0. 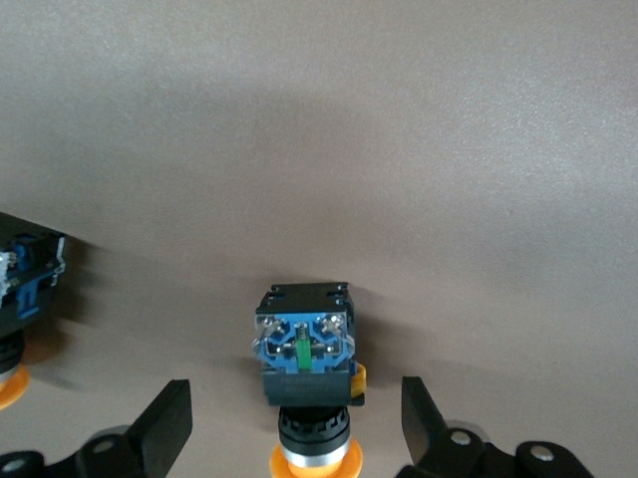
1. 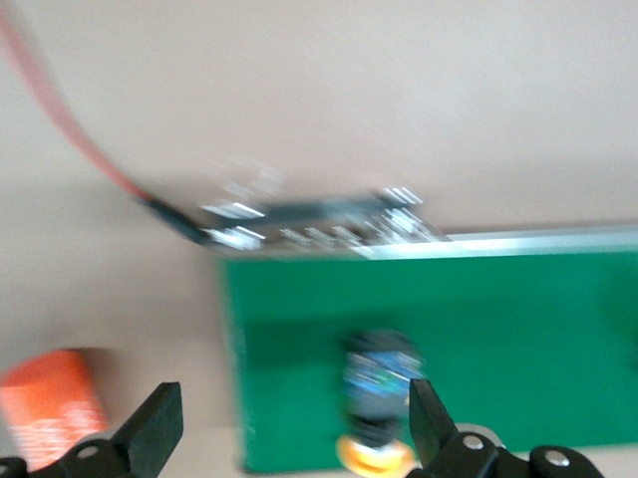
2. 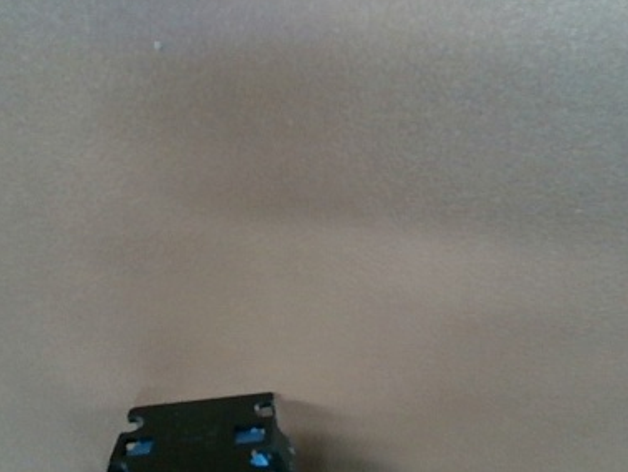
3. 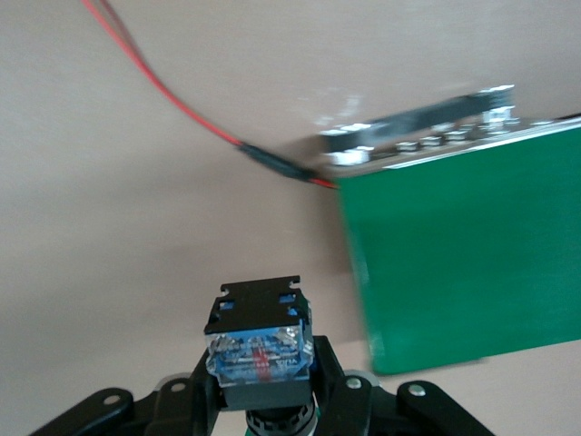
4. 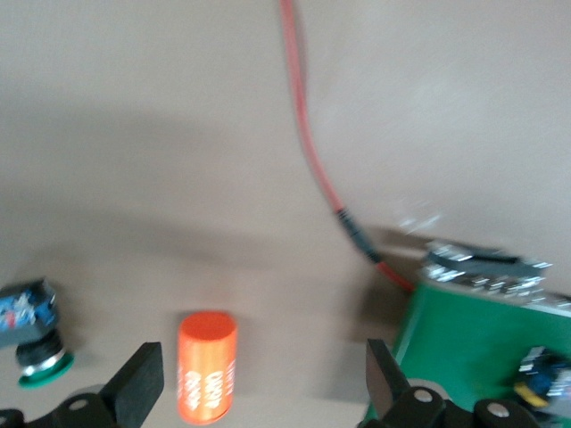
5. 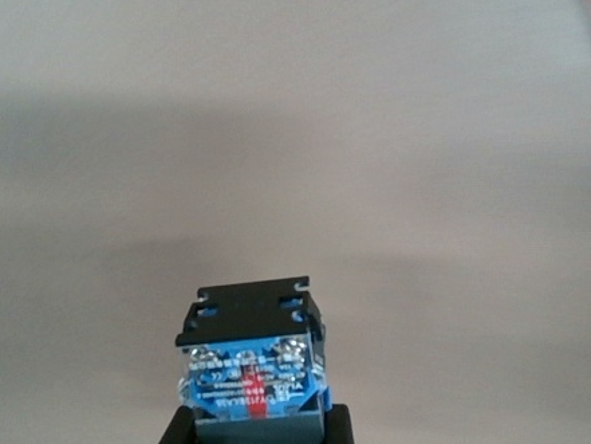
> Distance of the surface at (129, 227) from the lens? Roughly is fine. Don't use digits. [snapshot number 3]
Eleven inches
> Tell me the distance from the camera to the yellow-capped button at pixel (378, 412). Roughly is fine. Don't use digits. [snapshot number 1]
Nine inches
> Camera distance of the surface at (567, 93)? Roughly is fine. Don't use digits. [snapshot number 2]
Five inches
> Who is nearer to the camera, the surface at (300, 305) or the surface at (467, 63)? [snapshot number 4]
The surface at (467, 63)
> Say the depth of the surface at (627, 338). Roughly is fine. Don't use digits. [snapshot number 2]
Five inches
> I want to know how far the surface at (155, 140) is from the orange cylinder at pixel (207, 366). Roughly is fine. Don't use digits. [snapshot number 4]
Seven inches
